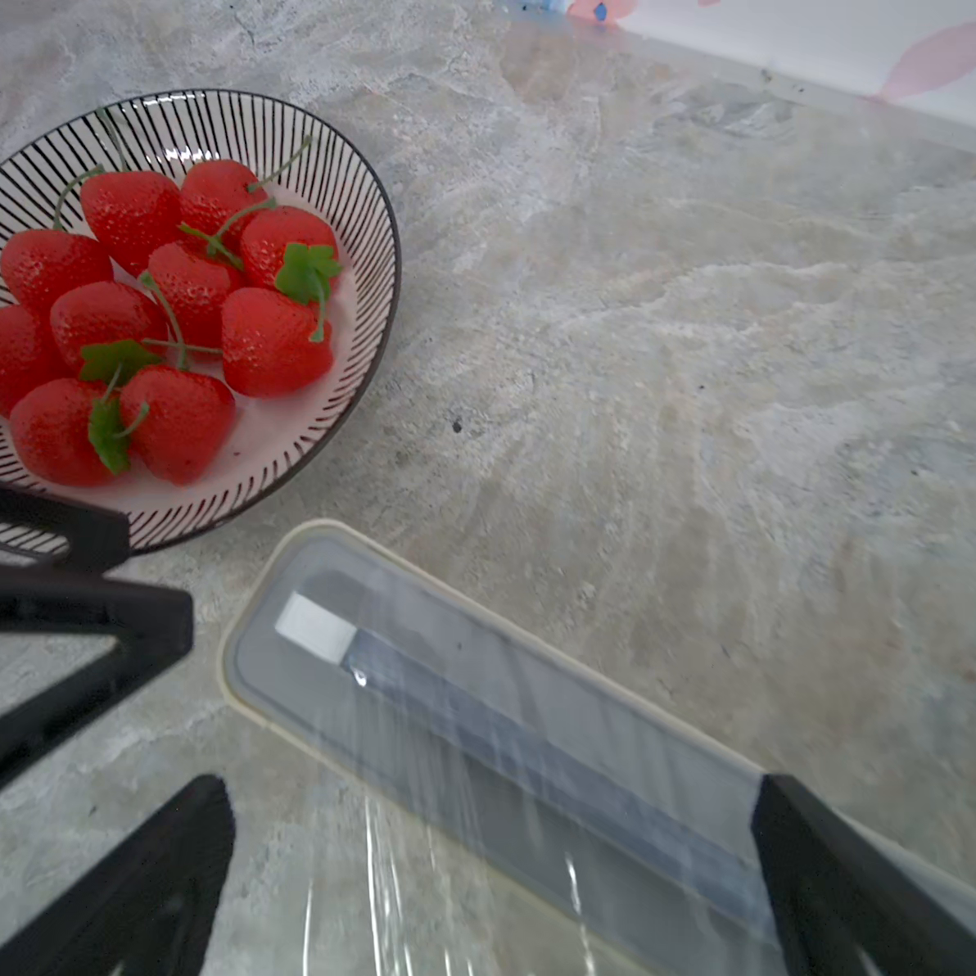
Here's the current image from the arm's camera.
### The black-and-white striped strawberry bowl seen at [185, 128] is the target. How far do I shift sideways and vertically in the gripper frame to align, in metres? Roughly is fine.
0.15 m left / 0.11 m up

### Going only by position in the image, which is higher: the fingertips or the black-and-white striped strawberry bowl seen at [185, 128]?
the black-and-white striped strawberry bowl seen at [185, 128]

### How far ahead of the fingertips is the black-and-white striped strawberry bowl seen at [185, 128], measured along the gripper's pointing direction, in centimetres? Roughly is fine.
~24 cm

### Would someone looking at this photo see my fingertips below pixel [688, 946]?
no

